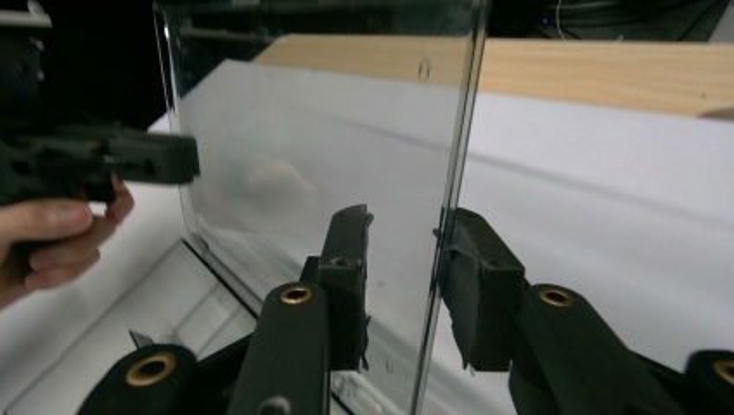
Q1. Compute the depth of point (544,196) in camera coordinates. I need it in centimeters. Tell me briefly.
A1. Close to 20.6 cm.

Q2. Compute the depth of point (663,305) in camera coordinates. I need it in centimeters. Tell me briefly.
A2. Close to 15.2 cm.

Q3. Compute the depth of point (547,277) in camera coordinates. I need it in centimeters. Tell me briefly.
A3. Close to 17.7 cm.

